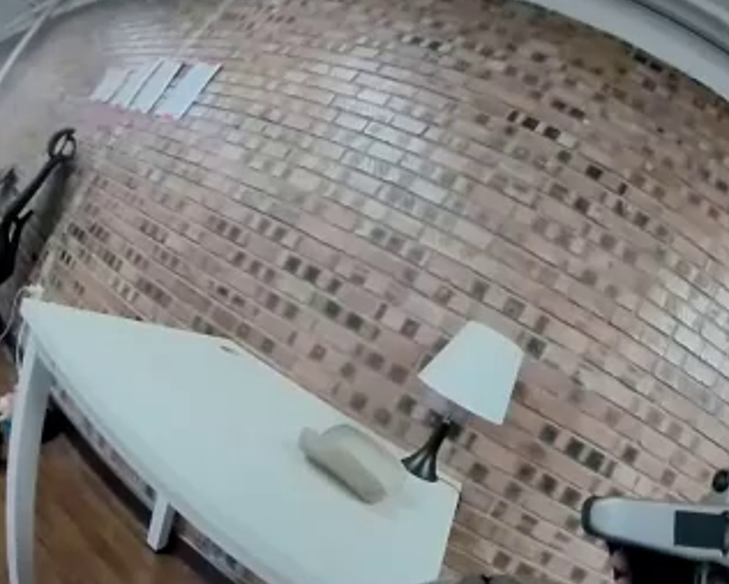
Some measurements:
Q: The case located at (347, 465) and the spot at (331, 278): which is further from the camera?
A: The spot at (331, 278)
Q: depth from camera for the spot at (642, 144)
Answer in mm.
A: Roughly 865 mm
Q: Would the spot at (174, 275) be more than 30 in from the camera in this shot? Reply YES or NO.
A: YES
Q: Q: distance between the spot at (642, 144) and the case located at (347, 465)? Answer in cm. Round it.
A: Roughly 120 cm
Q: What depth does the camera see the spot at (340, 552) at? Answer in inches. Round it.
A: Roughly 13 in
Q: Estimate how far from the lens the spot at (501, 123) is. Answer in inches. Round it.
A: Roughly 40 in
